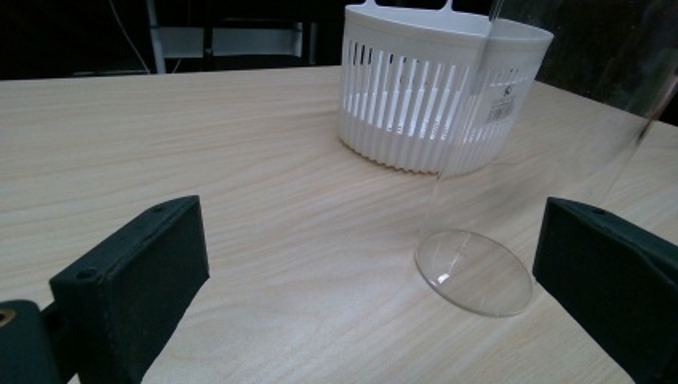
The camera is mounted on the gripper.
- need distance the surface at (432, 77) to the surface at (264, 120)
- About 15.9 cm
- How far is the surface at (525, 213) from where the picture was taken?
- About 12.6 cm
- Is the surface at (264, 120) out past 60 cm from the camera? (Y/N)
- N
